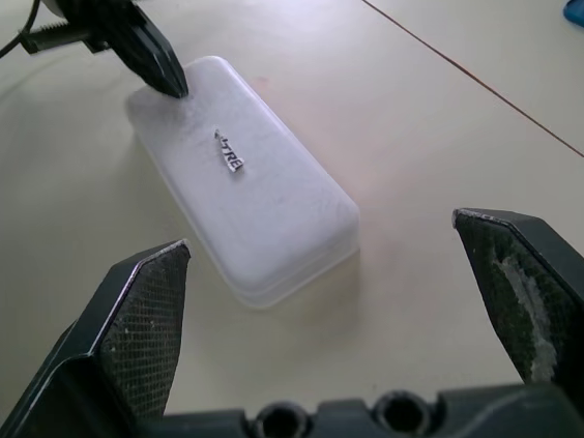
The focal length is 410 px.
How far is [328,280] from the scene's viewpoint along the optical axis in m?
0.251

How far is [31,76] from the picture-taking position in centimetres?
36.1

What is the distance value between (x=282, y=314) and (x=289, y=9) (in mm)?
311

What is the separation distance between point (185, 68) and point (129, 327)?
0.272 meters

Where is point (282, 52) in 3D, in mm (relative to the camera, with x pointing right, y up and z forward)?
(-9, 151, 370)

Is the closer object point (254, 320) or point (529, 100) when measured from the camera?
point (254, 320)

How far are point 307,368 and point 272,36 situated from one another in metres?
0.299

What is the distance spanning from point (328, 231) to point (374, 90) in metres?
0.165

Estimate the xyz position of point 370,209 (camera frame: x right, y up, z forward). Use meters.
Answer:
(0.052, 0.006, 0.275)

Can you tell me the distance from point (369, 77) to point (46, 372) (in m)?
0.342

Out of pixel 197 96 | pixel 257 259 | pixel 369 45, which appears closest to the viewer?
pixel 257 259

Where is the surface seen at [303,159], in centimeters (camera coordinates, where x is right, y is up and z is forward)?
(0.7, 3.7, 25.4)

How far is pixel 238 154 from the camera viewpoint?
258 mm

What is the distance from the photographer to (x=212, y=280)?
9.96 inches

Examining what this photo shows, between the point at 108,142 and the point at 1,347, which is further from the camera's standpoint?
the point at 108,142

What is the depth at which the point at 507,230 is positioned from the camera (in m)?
0.077

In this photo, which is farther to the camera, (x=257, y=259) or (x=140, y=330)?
(x=257, y=259)

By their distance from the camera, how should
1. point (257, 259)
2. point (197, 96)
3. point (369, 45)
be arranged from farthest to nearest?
1. point (369, 45)
2. point (197, 96)
3. point (257, 259)

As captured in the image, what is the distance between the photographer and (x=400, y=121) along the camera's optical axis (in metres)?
0.321

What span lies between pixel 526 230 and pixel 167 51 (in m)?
0.264

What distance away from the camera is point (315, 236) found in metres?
0.230

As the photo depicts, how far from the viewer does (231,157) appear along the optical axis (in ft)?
0.840

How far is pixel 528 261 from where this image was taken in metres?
0.070
